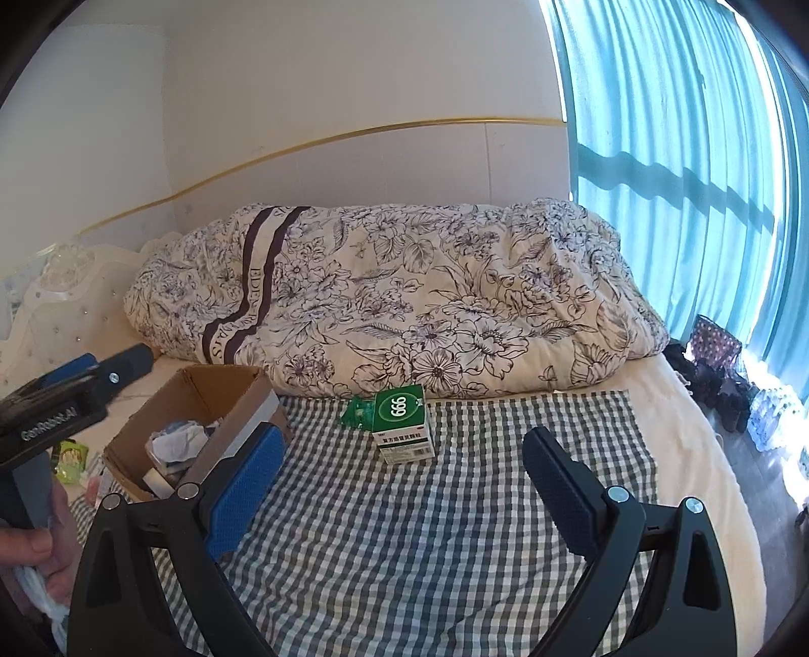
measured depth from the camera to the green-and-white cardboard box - 41.7 cm
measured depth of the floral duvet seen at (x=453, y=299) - 66.2 cm
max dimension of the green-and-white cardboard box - 11.5 cm
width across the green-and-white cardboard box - 8.0 cm
